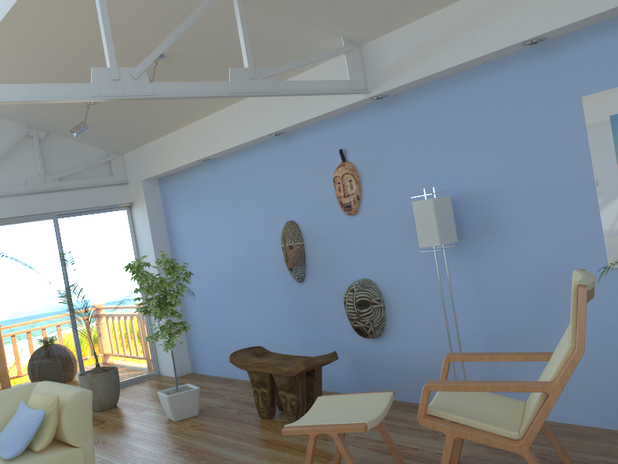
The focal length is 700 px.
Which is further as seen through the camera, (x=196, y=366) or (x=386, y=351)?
(x=196, y=366)

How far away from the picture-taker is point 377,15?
4.36 metres

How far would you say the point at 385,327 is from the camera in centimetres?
524

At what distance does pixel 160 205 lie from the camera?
7673 mm

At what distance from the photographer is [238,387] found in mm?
6586

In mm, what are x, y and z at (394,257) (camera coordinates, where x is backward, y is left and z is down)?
(-5072, -615, 188)

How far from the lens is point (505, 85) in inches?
165

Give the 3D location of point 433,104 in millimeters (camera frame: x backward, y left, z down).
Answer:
(-4613, -811, -836)

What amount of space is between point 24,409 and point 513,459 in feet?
9.61

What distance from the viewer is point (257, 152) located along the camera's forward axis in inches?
243

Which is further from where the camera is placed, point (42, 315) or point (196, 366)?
point (196, 366)

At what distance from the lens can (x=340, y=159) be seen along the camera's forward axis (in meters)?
5.36

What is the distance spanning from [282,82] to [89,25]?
1.61 meters

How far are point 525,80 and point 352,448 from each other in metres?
2.43

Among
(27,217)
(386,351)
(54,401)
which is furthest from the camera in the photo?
(27,217)

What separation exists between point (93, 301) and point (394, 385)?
378 cm

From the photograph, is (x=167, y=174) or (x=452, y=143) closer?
(x=452, y=143)

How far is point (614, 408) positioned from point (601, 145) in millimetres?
1456

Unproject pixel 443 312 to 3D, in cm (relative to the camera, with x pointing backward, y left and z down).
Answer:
(-479, -92, 55)

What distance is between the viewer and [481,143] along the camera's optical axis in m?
4.37

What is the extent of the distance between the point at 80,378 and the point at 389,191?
3.53 meters

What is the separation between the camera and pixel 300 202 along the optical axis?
5.81 meters

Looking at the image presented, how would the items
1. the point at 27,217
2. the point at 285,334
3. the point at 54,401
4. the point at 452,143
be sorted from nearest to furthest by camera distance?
the point at 54,401
the point at 452,143
the point at 285,334
the point at 27,217
